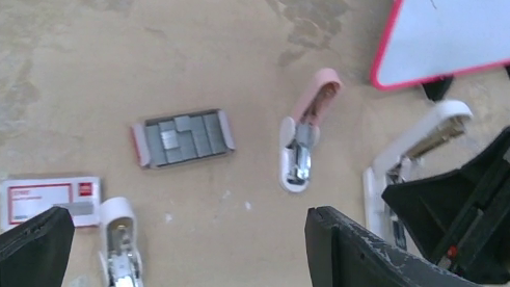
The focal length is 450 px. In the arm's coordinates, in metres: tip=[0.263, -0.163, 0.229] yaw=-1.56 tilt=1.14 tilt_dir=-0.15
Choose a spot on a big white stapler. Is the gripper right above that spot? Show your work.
Big white stapler: pixel (414, 148)
Where the gripper would land: (122, 244)
Offset right in the picture ≈ 0.238 m
Offset up in the picture ≈ 0.083 m
Picture right, in the arm's axes = (cos(yaw), sin(yaw)) = (cos(-1.56), sin(-1.56)) = (0.011, -1.000)
Picture up, in the arm's axes = (-sin(yaw), cos(yaw)) = (1.000, 0.011)
Move = offset right × picture right + offset up × picture up = 0.238 × (0.011, -1.000) + 0.083 × (1.000, 0.011) = (0.086, -0.237) m
Goal = tip + move = (0.263, -0.163) + (0.086, -0.237) = (0.349, -0.400) m
Length of the move = √(0.086² + (-0.237)²) = 0.252 m
Lined up (within 0.02 m)? 0.252 ≥ 0.02, so no
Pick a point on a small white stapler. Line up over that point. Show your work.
Small white stapler: pixel (122, 278)
Where the gripper would land: (122, 244)
Offset right in the picture ≈ 0.004 m
Offset up in the picture ≈ -0.023 m
Picture right, in the arm's axes = (cos(yaw), sin(yaw)) = (cos(-1.56), sin(-1.56)) = (0.011, -1.000)
Picture up, in the arm's axes = (-sin(yaw), cos(yaw)) = (1.000, 0.011)
Move = offset right × picture right + offset up × picture up = 0.004 × (0.011, -1.000) + (-0.023) × (1.000, 0.011) = (-0.023, -0.004) m
Goal = tip + move = (0.263, -0.163) + (-0.023, -0.004) = (0.240, -0.167) m
Length of the move = √((-0.023)² + (-0.004)²) = 0.023 m
Lined up already (within 0.02 m)? 0.023 ≥ 0.02, so no
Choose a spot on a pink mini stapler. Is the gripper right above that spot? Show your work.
Pink mini stapler: pixel (302, 132)
Where the gripper would land: (122, 244)
Offset right in the picture ≈ 0.155 m
Offset up in the picture ≈ 0.101 m
Picture right, in the arm's axes = (cos(yaw), sin(yaw)) = (cos(-1.56), sin(-1.56)) = (0.011, -1.000)
Picture up, in the arm's axes = (-sin(yaw), cos(yaw)) = (1.000, 0.011)
Move = offset right × picture right + offset up × picture up = 0.155 × (0.011, -1.000) + 0.101 × (1.000, 0.011) = (0.103, -0.154) m
Goal = tip + move = (0.263, -0.163) + (0.103, -0.154) = (0.366, -0.317) m
Length of the move = √(0.103² + (-0.154)²) = 0.185 m
Lined up (within 0.02 m)? 0.185 ≥ 0.02, so no
